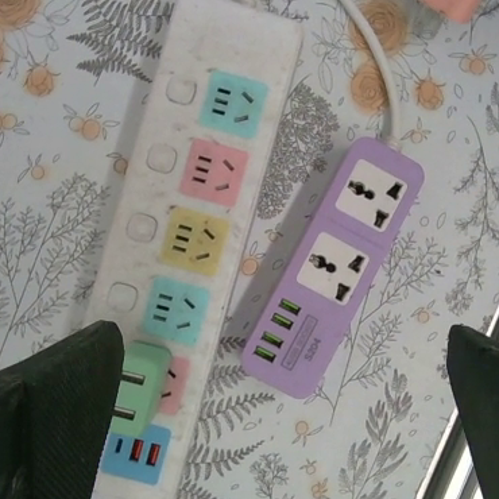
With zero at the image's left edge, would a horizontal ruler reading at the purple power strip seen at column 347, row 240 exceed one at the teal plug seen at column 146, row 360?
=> Yes.
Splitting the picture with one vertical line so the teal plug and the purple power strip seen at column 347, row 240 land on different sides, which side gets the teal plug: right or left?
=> Left.
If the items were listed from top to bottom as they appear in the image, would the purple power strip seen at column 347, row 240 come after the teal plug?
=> No.
